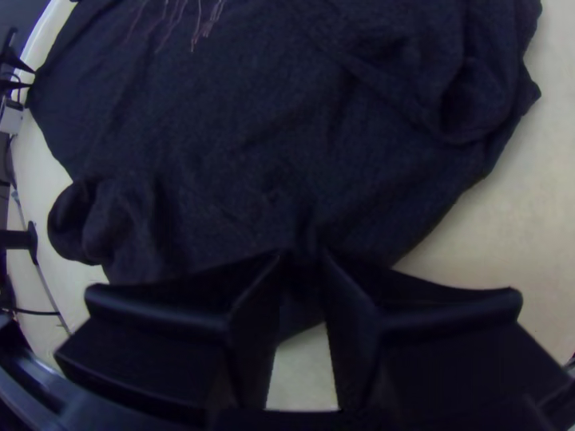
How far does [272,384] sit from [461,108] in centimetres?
17.6

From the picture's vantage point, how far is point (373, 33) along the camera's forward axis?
0.097 m

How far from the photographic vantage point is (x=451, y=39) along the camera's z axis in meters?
0.085

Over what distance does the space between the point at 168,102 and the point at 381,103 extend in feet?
0.442

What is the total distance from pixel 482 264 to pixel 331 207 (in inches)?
3.17

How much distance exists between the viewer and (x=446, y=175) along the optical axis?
10.3 centimetres

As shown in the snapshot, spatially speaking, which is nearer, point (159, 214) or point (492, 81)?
point (492, 81)

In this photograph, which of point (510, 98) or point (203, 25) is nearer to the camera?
point (510, 98)

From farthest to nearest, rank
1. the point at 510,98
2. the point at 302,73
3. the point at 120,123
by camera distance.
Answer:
1. the point at 120,123
2. the point at 302,73
3. the point at 510,98

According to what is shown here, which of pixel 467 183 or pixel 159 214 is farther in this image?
pixel 159 214

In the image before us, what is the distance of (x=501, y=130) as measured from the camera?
0.292 feet

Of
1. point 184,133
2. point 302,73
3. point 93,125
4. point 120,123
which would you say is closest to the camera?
point 302,73

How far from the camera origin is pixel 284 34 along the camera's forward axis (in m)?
0.135

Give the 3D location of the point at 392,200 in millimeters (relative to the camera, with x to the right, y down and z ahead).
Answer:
(46, -6, 115)

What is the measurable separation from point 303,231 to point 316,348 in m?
0.066

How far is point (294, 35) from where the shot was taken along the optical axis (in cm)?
13.3

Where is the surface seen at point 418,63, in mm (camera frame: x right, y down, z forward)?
(54, -62, 91)

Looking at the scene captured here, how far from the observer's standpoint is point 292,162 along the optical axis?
13.0 cm

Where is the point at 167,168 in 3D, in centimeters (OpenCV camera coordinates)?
(-7.2, -2.7, 15.1)

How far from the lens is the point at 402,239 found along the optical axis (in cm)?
11.2

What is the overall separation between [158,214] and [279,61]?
0.111 metres

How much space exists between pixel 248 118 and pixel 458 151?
10.5 centimetres

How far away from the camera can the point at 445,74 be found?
0.088m
